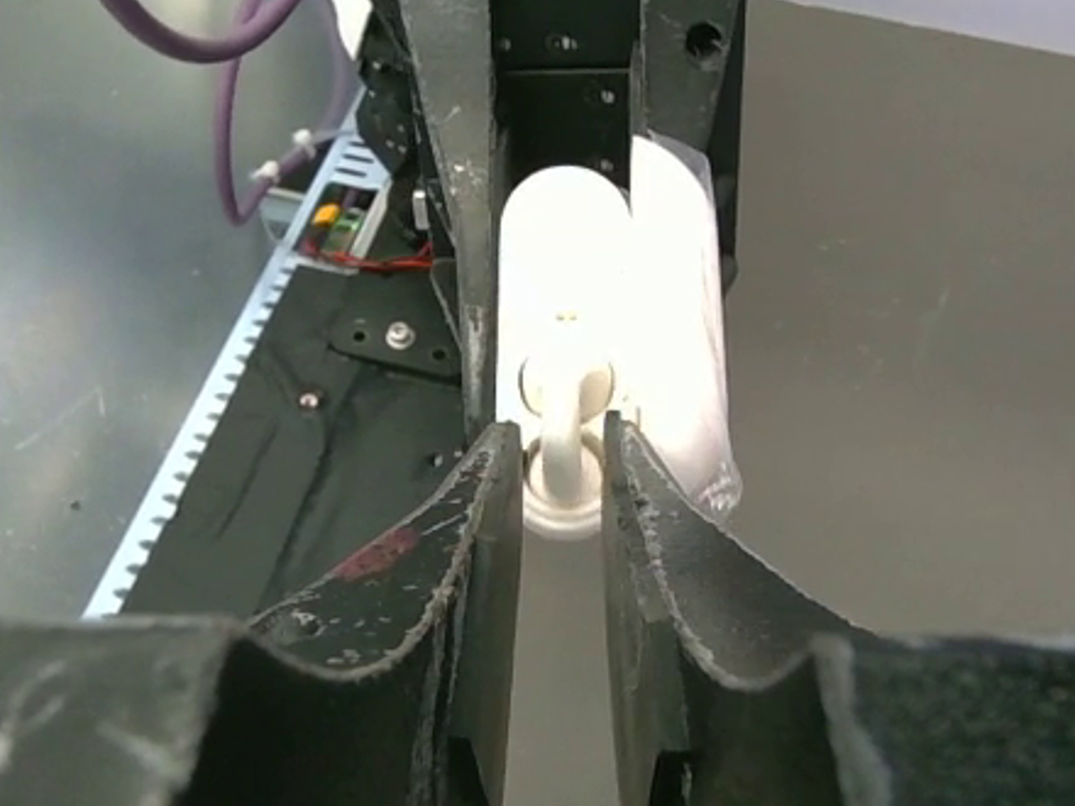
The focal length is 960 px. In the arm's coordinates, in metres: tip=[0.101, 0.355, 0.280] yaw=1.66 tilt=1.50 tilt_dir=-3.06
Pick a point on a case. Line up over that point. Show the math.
Case: at (594, 255)
Going straight down, the gripper lands at: (562, 458)
Error right in the image: about 0.004 m
Error up in the image: about 0.038 m
Image right, in the arm's axes = (cos(yaw), sin(yaw)) = (cos(1.66), sin(1.66)) = (-0.089, 0.996)
Image up, in the arm's axes = (-sin(yaw), cos(yaw)) = (-0.996, -0.089)
Move = error right * image right + error up * image up = 0.004 * (-0.089, 0.996) + 0.038 * (-0.996, -0.089) = (-0.038, 0.001) m
Target = tip + move = (0.101, 0.355) + (-0.038, 0.001) = (0.063, 0.356) m
Length of the move = sqrt((-0.038)^2 + 0.001^2) = 0.038 m
Already lined up (within 0.02 m)? 0.038 >= 0.02, so no
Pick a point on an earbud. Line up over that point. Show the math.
Earbud: at (568, 399)
Going straight down, the gripper lands at: (562, 458)
Error right in the image: about 0.000 m
Error up in the image: about 0.009 m
Image right, in the arm's axes = (cos(yaw), sin(yaw)) = (cos(1.66), sin(1.66)) = (-0.089, 0.996)
Image up, in the arm's axes = (-sin(yaw), cos(yaw)) = (-0.996, -0.089)
Move = error right * image right + error up * image up = 0.000 * (-0.089, 0.996) + 0.009 * (-0.996, -0.089) = (-0.009, -0.001) m
Target = tip + move = (0.101, 0.355) + (-0.009, -0.001) = (0.092, 0.354) m
Length of the move = sqrt((-0.009)^2 + (-0.001)^2) = 0.009 m
Already lined up (within 0.02 m)? 0.009 < 0.02, so yes
